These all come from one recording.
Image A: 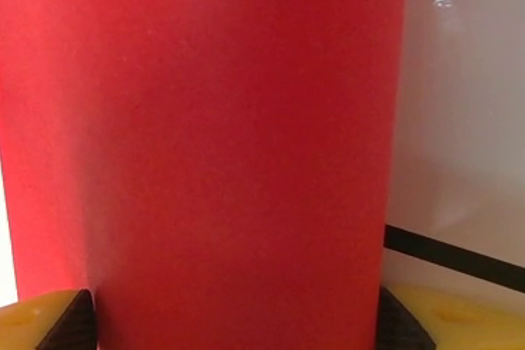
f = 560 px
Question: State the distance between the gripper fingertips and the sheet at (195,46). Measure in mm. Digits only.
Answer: 50

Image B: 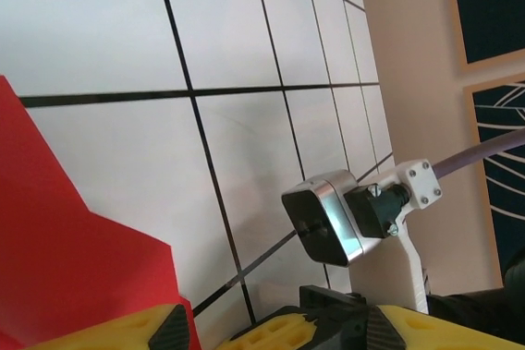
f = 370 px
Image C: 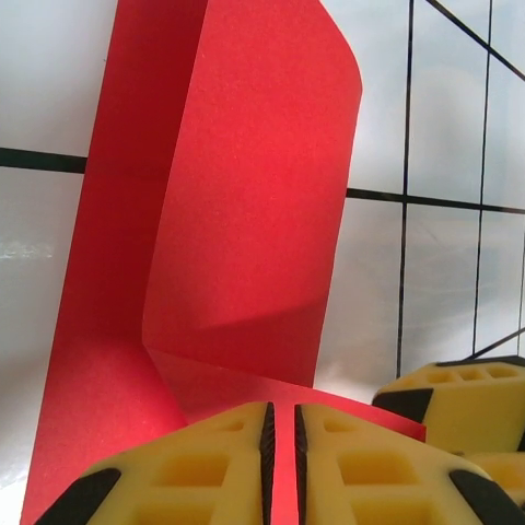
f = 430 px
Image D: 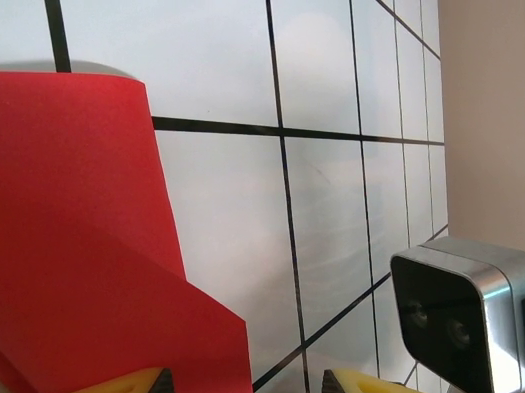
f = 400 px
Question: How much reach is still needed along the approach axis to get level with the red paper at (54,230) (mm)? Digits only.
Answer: 11

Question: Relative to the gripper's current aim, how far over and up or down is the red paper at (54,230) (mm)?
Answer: left: 43; up: 36

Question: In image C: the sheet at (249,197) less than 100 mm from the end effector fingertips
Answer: Yep

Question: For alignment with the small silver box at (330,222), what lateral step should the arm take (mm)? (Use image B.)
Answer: right: 23

